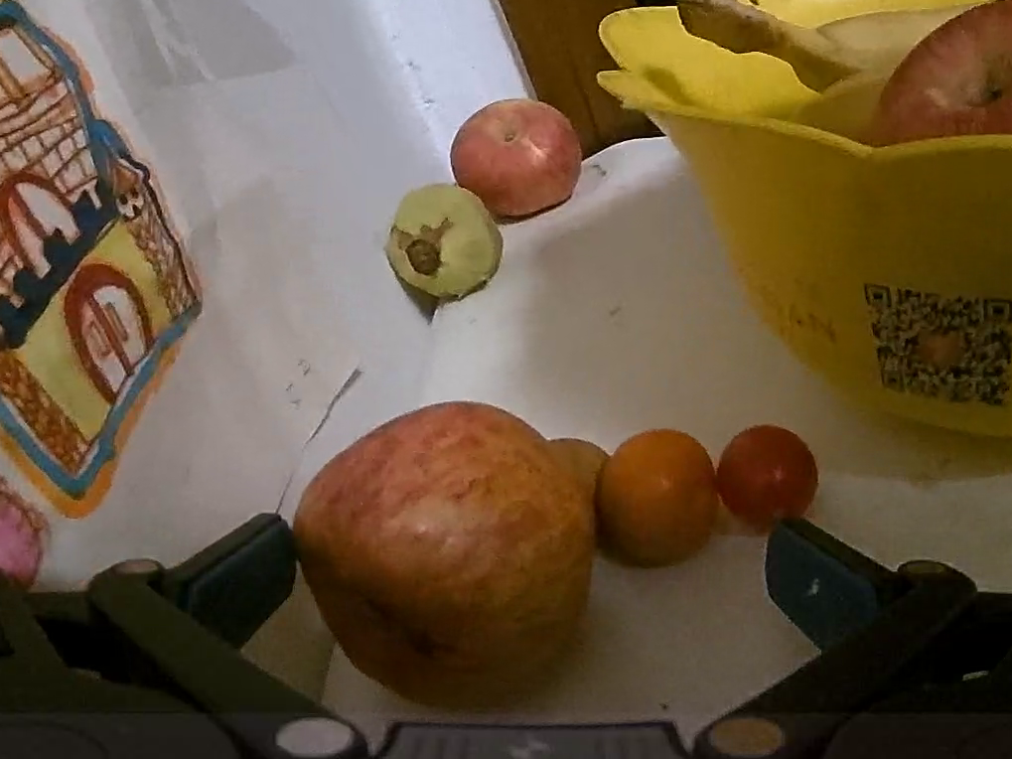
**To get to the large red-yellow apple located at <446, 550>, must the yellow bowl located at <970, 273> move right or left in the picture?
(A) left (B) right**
A

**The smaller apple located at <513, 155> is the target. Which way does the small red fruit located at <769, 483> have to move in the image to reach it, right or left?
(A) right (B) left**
B

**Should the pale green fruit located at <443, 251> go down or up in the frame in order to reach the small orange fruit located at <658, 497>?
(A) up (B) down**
B

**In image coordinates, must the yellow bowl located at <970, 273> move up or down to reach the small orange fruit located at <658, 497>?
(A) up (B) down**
B

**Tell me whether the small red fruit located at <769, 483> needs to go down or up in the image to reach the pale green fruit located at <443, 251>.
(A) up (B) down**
A

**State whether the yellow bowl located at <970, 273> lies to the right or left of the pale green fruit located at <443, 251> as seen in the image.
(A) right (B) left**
A

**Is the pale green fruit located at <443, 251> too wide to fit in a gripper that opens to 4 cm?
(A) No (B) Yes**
B

